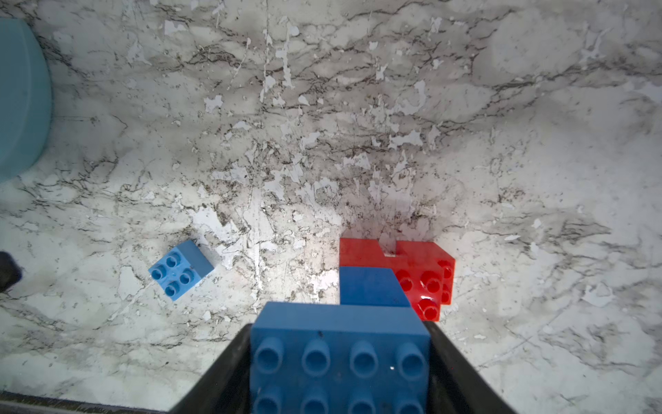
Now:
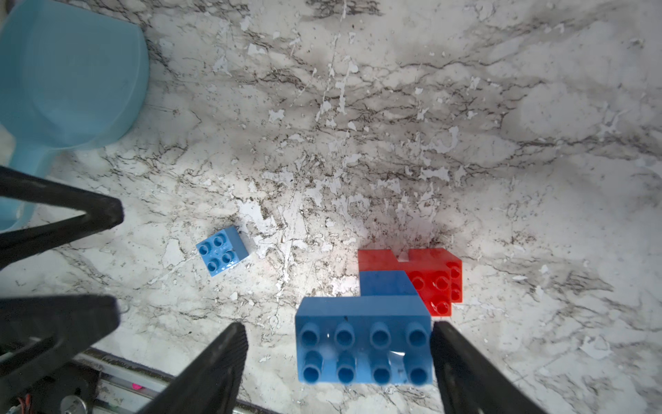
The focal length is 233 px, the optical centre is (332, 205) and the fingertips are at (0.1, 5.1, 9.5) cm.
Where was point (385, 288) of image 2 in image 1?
[369, 290]
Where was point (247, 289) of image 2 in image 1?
[220, 305]
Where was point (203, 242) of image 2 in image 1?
[155, 264]
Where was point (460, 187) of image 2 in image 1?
[435, 150]
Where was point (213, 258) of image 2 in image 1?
[171, 281]
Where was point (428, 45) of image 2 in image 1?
out of view
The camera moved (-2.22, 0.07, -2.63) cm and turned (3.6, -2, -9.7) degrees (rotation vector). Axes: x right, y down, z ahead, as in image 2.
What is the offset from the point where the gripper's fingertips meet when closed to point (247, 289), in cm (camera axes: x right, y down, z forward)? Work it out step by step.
Match in image 1: (220, 305)
Lens distortion: small
Corrected for the turn = (220, 305) rotated by (-3.6, 2, 9.7) degrees = (210, 301)
Shift in x = 210 - 247 = -37 px
Pixels from centre = 210 - 332 = -122 px
Depth = (focal length * move right - pixels from centre * move ahead) / shift = (233 * (-2.22) - (-122) * (-2.63)) / (-37) = (-517.26 - 320.86) / (-37) = -838.12 / (-37) = 22.7 cm
Right of the camera: about -8.3 cm
Down from the camera: about 7.6 cm
Offset = (right, down, depth) - fingertips = (-8.3, 7.6, 22.7) - (0.1, 5.1, 9.5) = (-8.4, 2.5, 13.2) cm
Between the fingers? no
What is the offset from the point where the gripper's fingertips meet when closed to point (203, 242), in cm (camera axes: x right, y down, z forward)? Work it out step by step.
Match in image 1: (155, 264)
Lens distortion: small
Corrected for the turn = (155, 264) rotated by (-3.6, 2, 9.7) degrees = (157, 248)
Shift in x = 157 - 203 = -46 px
Pixels from centre = 157 - 332 = -175 px
Depth = (focal length * move right - pixels from centre * move ahead) / shift = (233 * (-2.22) - (-175) * (-2.63)) / (-46) = (-517.26 - 460.25) / (-46) = -977.51 / (-46) = 21.3 cm
Right of the camera: about -11.9 cm
Down from the camera: about 3.1 cm
Offset = (right, down, depth) - fingertips = (-11.9, 3.1, 21.3) - (0.1, 5.1, 9.5) = (-12.0, -2.0, 11.8) cm
Between the fingers? no
